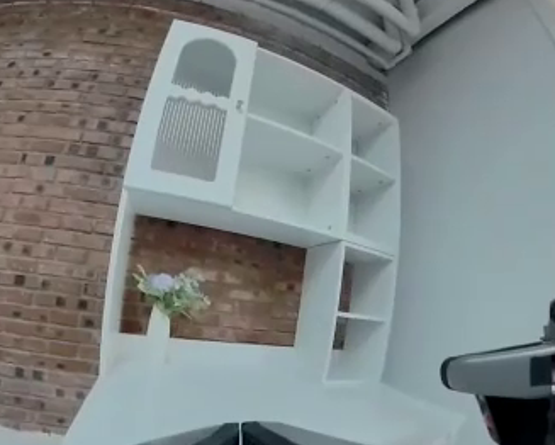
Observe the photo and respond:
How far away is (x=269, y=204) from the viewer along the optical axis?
1.087m

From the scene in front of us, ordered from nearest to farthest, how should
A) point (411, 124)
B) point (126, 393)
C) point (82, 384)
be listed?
point (126, 393), point (82, 384), point (411, 124)

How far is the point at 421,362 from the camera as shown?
41.39 inches

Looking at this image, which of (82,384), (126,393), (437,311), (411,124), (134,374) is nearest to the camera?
(126,393)

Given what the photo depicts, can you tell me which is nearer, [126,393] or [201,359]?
[126,393]

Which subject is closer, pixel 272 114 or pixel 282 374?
pixel 282 374

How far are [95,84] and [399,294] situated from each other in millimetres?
1774

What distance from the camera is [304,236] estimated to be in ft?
3.143

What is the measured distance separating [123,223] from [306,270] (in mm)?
725

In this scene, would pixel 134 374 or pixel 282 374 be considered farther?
pixel 282 374

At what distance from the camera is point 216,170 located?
0.747m

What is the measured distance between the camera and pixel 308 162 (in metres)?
1.096

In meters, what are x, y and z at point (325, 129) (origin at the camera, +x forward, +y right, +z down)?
(1.190, 0.214, -0.416)

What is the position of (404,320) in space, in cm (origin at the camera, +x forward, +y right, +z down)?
(122.6, 67.8, 46.9)

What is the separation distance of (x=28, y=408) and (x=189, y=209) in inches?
40.03

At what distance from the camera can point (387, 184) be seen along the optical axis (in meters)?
1.178

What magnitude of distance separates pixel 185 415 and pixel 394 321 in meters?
1.203

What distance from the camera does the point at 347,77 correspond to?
5.449ft

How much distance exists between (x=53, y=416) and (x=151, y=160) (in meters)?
1.038

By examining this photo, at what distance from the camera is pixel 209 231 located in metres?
1.024

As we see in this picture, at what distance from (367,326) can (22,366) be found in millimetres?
1432

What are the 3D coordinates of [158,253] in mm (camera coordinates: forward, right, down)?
(913, -451, 105)

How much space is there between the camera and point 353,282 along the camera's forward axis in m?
1.195
